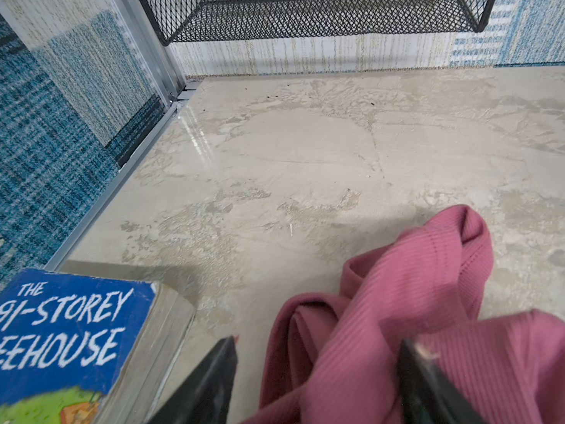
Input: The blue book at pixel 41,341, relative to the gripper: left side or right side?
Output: The side of the gripper that the blue book at pixel 41,341 is on is the left.
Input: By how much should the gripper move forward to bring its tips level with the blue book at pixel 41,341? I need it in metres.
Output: The approach-axis offset between the TCP and the blue book at pixel 41,341 is 0.040 meters.
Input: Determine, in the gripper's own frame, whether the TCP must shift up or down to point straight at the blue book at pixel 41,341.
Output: In the gripper frame, the vertical direction toward the blue book at pixel 41,341 is down.
